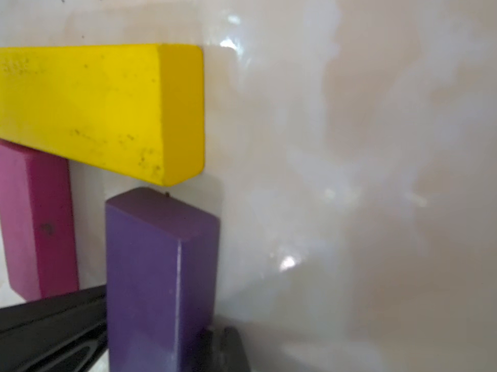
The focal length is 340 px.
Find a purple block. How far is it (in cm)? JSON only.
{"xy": [163, 237], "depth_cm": 8.0}
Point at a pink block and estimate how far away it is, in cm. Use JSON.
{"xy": [30, 173], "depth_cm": 11.6}
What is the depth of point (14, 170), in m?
0.120
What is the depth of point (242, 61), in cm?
7.9
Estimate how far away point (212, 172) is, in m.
0.091
